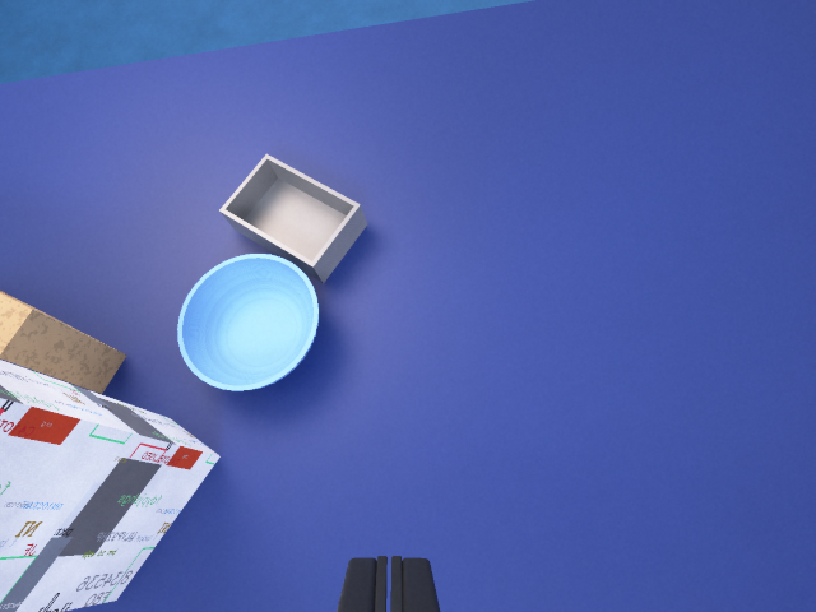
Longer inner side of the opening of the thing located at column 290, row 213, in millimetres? 74
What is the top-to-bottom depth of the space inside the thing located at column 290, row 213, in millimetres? 23
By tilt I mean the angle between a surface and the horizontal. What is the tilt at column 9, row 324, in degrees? 0
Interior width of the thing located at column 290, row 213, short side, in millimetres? 46
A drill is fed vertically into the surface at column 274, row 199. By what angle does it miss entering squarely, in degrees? 0
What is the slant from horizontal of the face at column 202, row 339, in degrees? 55
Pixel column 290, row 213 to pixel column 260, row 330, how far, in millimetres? 87
